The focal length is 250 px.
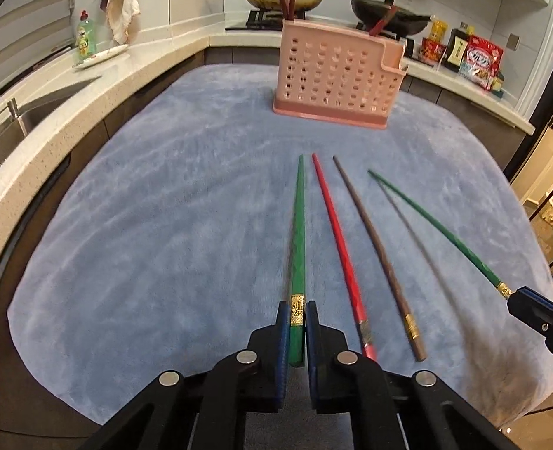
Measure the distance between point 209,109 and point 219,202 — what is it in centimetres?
20.5

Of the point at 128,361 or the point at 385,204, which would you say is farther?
the point at 385,204

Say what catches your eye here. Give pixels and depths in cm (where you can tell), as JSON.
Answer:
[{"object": "pink perforated utensil holder", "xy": [333, 79], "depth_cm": 30.6}, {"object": "brown chopstick", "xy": [379, 253], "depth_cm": 21.1}, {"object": "green chopstick", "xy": [297, 238]}, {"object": "red chopstick", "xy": [340, 245], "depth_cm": 21.1}, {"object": "blue fleece cloth", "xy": [152, 221], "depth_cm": 21.5}, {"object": "green dish soap bottle", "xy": [86, 36]}]

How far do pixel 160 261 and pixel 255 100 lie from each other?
0.308m

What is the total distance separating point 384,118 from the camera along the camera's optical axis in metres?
0.354

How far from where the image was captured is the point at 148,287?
17.7cm

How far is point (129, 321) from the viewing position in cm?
15.8

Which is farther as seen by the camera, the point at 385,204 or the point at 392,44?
the point at 392,44

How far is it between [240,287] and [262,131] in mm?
217

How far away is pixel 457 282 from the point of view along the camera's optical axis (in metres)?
0.198

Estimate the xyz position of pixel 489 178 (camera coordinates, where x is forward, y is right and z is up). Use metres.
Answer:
(0.329, 0.376, 0.092)

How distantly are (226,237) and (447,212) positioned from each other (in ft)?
0.831

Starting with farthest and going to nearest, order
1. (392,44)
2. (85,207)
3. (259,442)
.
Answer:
1. (392,44)
2. (85,207)
3. (259,442)

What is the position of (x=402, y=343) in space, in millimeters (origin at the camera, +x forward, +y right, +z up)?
(161, 95, -90)

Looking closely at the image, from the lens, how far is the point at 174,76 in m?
0.513

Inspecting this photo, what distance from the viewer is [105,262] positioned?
18.5cm

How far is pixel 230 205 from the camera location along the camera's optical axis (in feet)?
0.766

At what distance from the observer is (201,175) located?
0.842 feet
